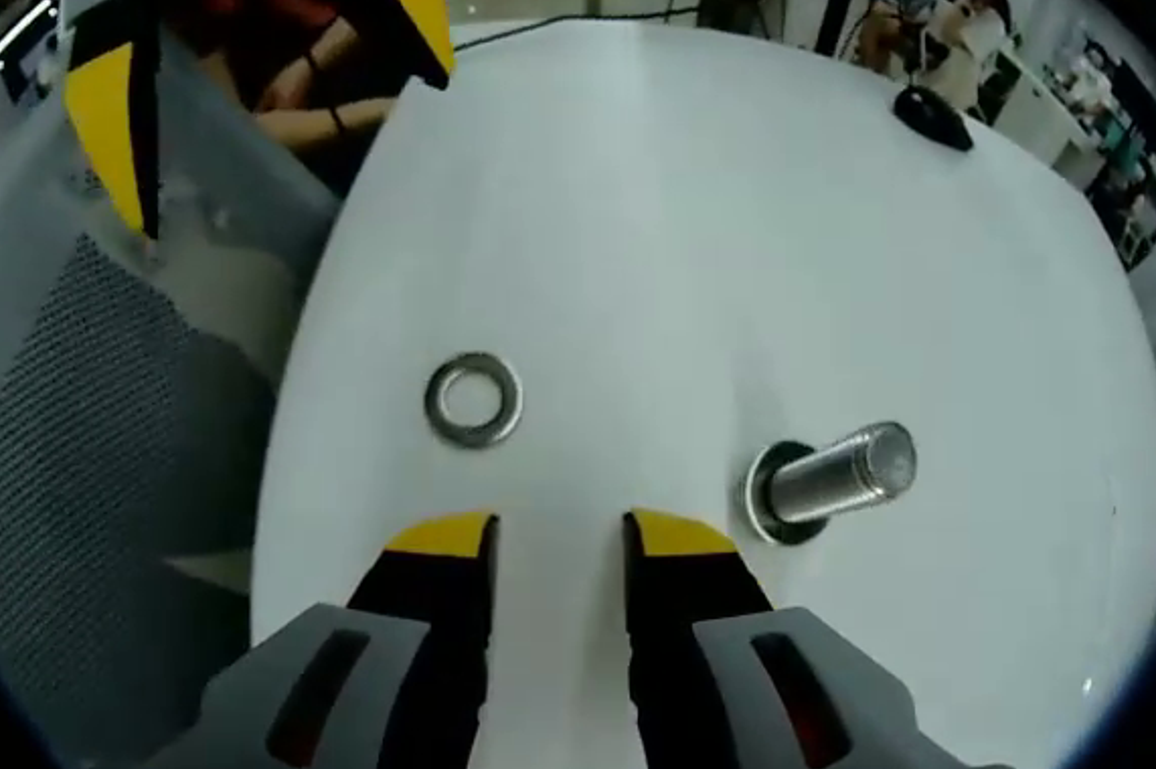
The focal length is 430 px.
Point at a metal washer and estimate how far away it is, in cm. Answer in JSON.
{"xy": [474, 363], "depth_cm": 15.7}
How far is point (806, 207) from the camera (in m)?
0.194
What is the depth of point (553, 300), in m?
0.171
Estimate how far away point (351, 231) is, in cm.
19.7
